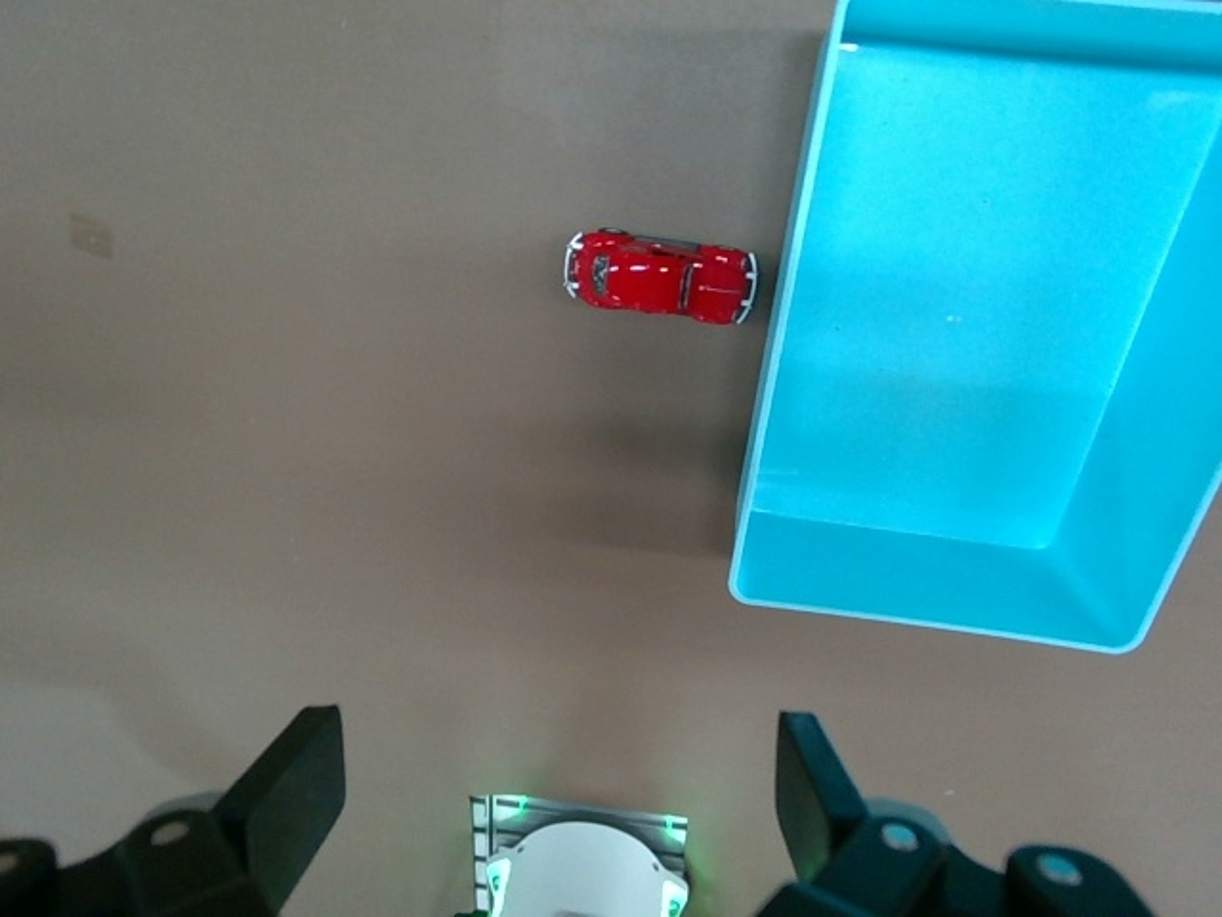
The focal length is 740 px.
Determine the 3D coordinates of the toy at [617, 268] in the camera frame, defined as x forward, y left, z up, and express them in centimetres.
(43.3, -0.1, 11.3)
